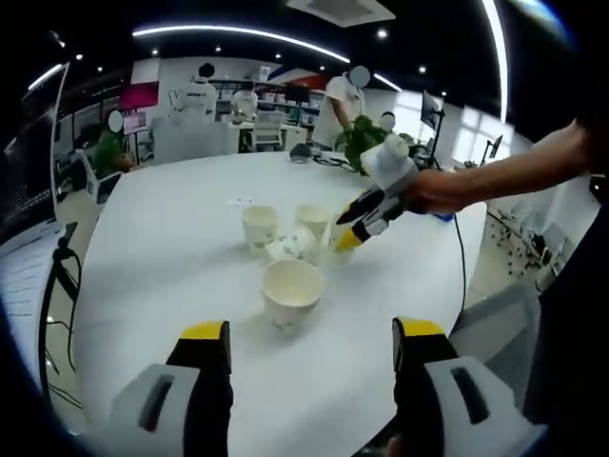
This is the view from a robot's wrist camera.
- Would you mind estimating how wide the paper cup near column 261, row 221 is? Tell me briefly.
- About 2.4 inches across.
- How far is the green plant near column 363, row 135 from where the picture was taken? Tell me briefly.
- 29.1 inches or so.
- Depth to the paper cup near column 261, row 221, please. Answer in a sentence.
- It's 14.7 inches away.
